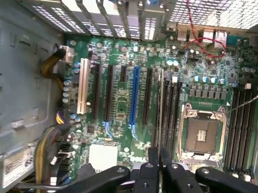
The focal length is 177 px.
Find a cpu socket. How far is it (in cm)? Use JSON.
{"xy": [202, 133], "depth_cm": 28.9}
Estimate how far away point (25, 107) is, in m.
0.206
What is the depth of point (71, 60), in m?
0.274
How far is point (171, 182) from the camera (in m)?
0.095
